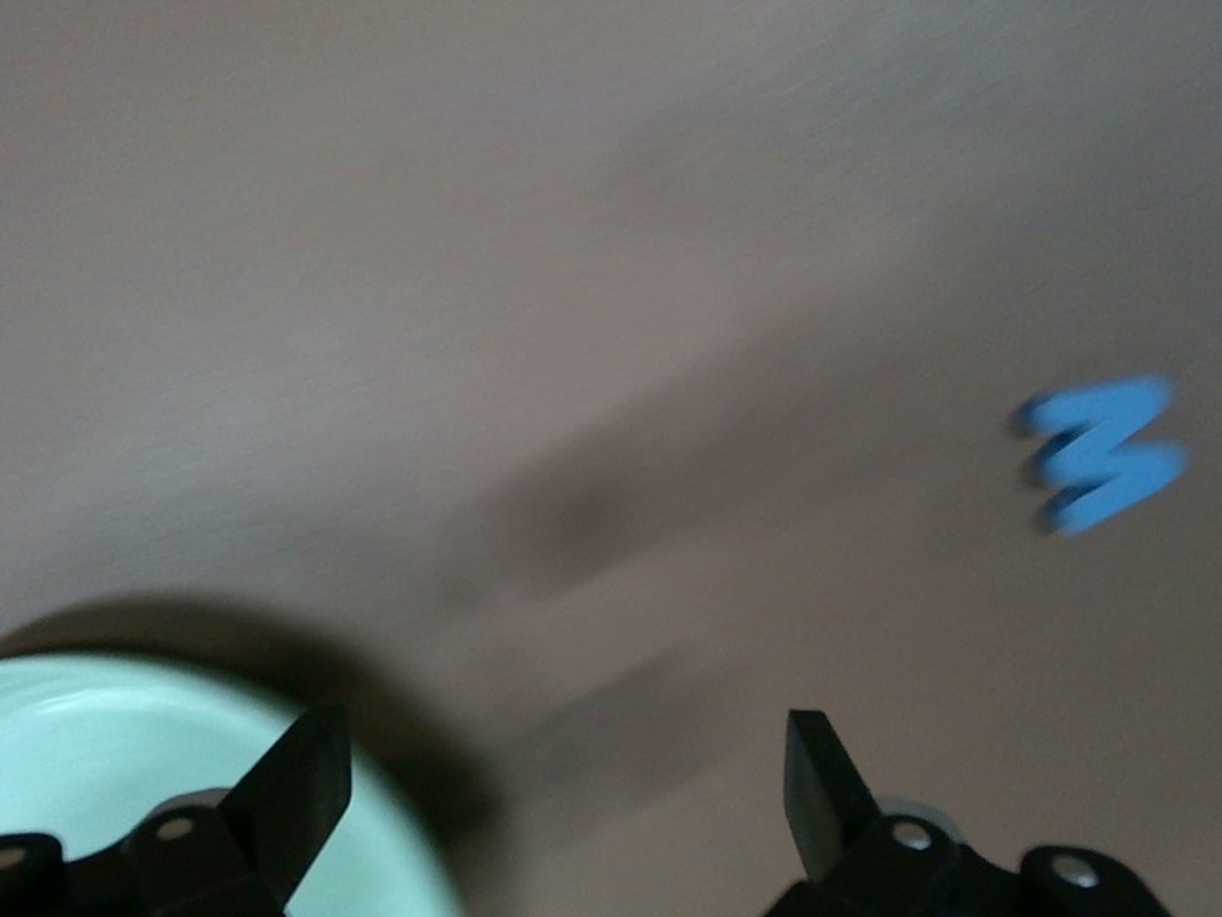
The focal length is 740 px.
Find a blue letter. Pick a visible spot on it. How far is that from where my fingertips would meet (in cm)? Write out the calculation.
Where the fingertips would meet: pixel (570, 746), depth ≈ 16.4 cm
Blue letter: pixel (1104, 476), depth ≈ 19.8 cm
Ahead = object depth - fingertip depth = 19.8 - 16.4 = 3.4 cm
Right of the fingertips ≈ 14.2 cm
Down from the fingertips ≈ -6.0 cm
Total distance = sqrt(ahead^2 + right^2 + down^2) = sqrt(3.4^2 + 14.2^2 + (-6.0)^2) = 15.8 cm
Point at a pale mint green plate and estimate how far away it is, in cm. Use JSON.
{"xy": [107, 736], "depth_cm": 21.7}
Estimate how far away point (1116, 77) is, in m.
0.18
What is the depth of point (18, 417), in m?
0.20
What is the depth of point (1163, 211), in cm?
18.7
